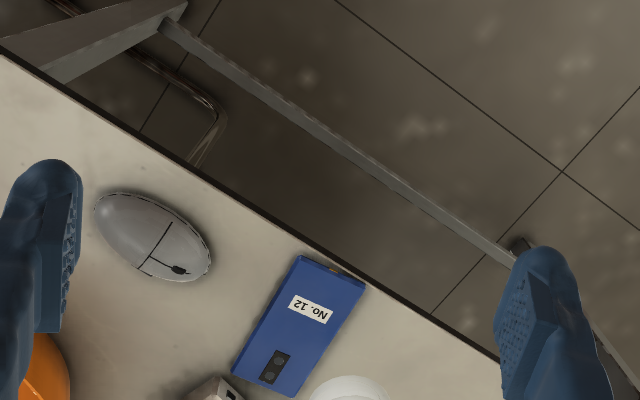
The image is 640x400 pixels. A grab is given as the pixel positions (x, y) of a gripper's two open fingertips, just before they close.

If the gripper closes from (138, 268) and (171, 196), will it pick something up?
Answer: Yes

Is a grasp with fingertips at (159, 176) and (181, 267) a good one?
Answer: No

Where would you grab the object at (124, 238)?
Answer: [[132, 267], [176, 199]]

